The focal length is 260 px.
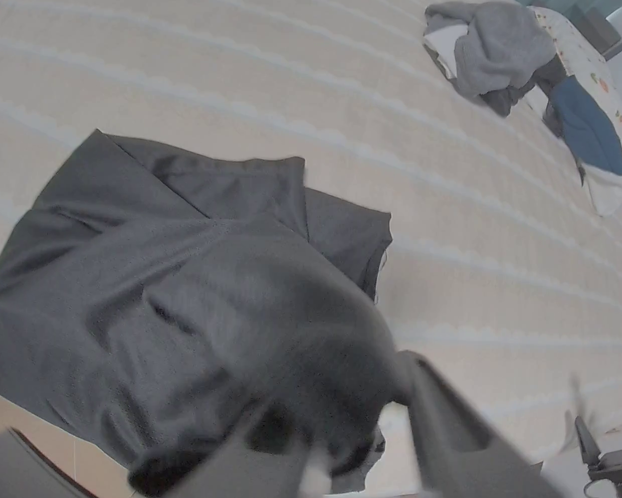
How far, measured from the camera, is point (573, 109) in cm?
29.1

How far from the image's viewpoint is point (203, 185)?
0.185 metres

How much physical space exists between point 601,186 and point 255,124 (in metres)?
0.597

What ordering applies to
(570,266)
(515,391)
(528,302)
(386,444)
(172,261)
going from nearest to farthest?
(172,261)
(386,444)
(515,391)
(528,302)
(570,266)

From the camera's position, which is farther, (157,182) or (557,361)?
(557,361)

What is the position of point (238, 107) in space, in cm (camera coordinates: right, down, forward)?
(-6.9, -12.3, 21.4)

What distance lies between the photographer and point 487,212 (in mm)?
250

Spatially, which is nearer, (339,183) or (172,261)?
(172,261)

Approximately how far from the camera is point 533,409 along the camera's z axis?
8.34 inches

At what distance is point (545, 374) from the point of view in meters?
0.224

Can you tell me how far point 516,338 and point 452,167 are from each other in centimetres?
20.8

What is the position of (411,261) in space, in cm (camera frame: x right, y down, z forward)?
(8.8, 1.2, 21.9)

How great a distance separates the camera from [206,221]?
0.165m

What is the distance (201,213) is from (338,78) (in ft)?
0.644

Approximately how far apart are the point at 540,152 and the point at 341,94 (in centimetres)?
35.8

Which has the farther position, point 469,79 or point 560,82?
point 560,82

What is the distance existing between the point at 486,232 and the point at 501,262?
3.9 centimetres

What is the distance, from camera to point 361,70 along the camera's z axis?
0.828 ft

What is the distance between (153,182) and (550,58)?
54.6 cm

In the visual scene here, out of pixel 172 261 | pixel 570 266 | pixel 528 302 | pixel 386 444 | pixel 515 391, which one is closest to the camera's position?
pixel 172 261

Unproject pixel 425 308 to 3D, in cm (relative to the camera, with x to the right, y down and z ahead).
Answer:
(9.8, 5.4, 21.3)

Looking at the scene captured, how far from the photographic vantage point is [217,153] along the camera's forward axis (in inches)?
7.99

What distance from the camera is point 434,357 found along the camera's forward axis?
205 millimetres
